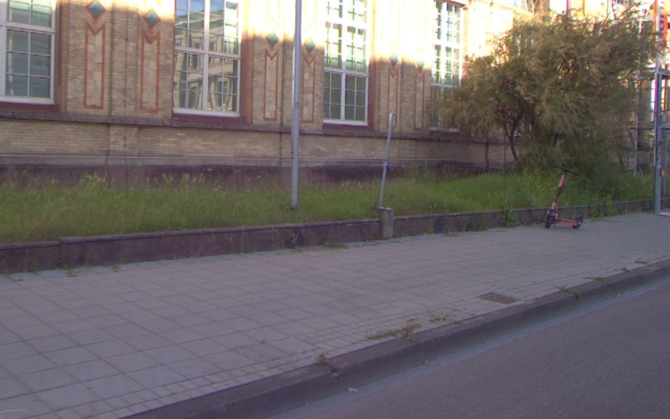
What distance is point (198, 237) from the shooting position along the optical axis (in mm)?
8174

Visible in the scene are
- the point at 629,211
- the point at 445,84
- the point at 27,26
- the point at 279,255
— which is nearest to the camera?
the point at 279,255

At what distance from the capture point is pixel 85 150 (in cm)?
1294

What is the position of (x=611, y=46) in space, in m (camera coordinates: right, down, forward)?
(7.37, -4.29, 19.12)

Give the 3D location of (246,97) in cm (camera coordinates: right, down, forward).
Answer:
(-219, -264, 1623)

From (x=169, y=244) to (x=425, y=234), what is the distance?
476 cm

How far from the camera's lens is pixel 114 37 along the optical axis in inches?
519

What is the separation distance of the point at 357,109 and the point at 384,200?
11.2m

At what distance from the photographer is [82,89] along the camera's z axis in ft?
42.1

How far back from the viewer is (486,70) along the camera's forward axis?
18103 millimetres

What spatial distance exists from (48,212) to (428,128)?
15627 millimetres

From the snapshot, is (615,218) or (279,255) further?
(615,218)

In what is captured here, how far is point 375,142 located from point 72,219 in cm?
1322

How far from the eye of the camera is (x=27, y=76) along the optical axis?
40.1ft

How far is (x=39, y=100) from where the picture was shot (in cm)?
1251

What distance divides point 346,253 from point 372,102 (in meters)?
11.6

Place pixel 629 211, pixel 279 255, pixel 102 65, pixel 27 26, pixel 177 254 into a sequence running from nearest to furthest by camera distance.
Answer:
pixel 177 254 → pixel 279 255 → pixel 27 26 → pixel 102 65 → pixel 629 211

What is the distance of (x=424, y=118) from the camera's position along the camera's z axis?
21402 millimetres

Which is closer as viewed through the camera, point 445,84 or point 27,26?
point 27,26

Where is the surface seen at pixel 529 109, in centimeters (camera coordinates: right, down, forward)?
(525, -266, 1920)

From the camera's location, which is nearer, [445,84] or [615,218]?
[615,218]

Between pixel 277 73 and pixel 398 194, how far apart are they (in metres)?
6.32

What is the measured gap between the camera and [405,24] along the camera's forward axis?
20291 mm
